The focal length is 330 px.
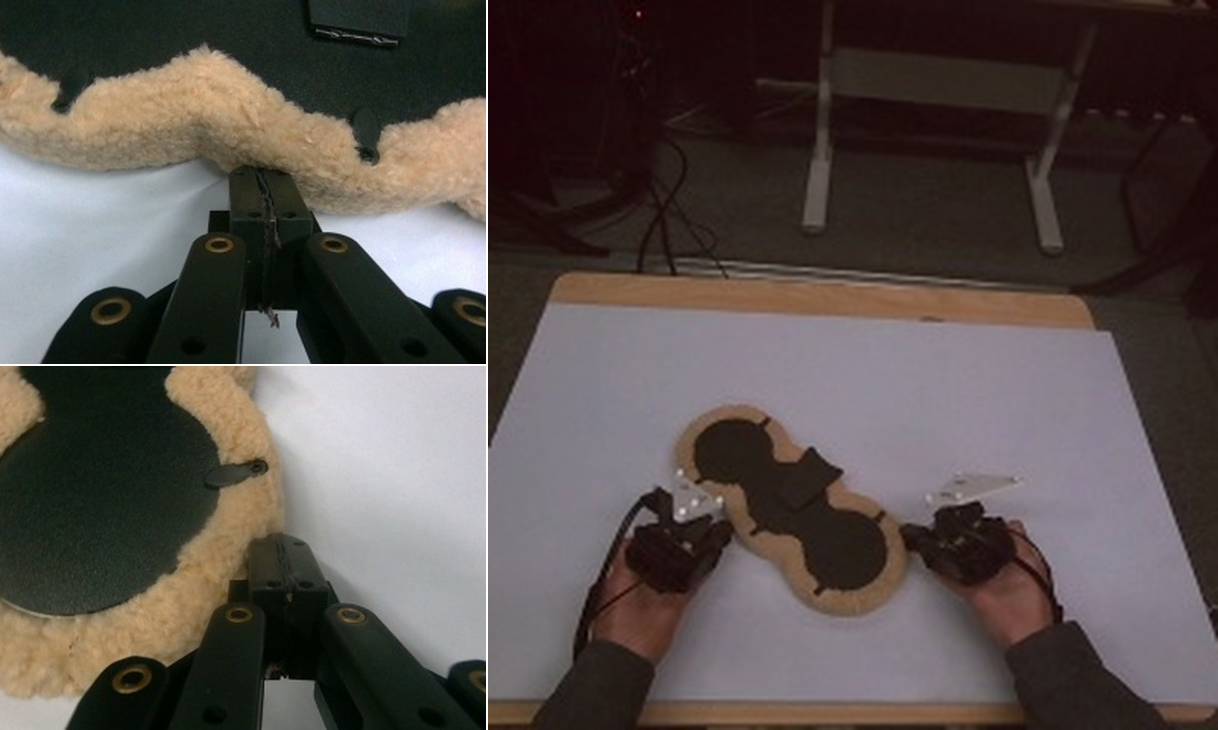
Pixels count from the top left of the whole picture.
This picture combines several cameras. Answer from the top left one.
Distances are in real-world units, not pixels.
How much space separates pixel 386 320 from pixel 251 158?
2.38 inches

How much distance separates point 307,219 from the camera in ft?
0.248

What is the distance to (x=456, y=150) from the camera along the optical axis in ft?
0.346

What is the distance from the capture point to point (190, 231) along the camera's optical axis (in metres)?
0.113

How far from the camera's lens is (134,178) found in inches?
4.64

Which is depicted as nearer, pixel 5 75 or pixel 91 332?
pixel 91 332

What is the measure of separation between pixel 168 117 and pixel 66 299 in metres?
0.073

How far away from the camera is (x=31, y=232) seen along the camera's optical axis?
11.8 centimetres

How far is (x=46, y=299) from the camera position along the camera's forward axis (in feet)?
0.359

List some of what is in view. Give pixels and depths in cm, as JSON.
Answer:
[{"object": "flat black strap", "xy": [359, 20], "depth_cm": 14.2}]

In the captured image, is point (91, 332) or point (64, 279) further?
point (64, 279)

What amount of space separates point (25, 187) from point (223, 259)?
4.01 inches

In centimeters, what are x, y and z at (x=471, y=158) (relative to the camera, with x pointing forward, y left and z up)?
(10.6, -7.1, 0.7)

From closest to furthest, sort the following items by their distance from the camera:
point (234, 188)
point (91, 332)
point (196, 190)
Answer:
1. point (91, 332)
2. point (234, 188)
3. point (196, 190)

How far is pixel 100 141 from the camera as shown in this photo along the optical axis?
96mm

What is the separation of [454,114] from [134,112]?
10.6 centimetres

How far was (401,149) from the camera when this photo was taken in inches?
4.09

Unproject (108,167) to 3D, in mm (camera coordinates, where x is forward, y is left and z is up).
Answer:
(115, 48, 5)
